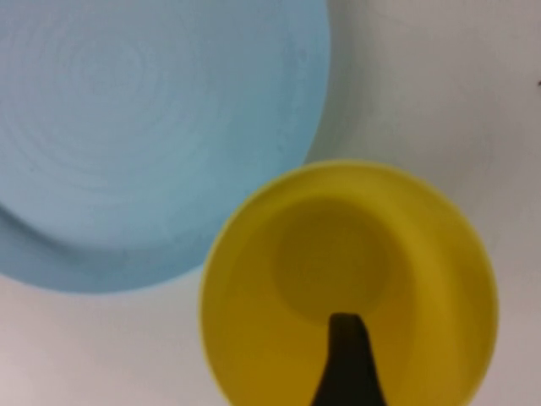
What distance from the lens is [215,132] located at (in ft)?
0.759

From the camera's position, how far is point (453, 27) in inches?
8.77

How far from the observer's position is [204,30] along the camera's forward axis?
0.753 ft

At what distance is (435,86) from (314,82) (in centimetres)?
5.3

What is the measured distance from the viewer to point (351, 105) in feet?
0.744

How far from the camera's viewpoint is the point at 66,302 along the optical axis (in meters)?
0.240

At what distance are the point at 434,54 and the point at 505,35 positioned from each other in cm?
3.0

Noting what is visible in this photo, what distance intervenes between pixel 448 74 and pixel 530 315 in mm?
110

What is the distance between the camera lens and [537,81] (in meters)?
0.220

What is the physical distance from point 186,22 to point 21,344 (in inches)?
6.61

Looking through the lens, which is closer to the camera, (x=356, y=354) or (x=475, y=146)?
(x=356, y=354)

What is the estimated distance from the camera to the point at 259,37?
0.228 m

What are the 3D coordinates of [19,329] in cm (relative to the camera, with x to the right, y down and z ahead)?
(-11.5, 5.7, 24.2)

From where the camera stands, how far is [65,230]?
9.36 inches

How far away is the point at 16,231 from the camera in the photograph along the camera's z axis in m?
0.238

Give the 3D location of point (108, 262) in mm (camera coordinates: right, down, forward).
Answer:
(-71, 25, 236)

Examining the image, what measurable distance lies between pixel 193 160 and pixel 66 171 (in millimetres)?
59

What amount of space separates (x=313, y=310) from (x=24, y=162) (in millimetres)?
147

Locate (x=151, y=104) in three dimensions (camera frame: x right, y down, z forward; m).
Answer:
(-0.051, -0.047, 0.232)

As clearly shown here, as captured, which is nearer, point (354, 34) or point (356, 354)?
point (356, 354)
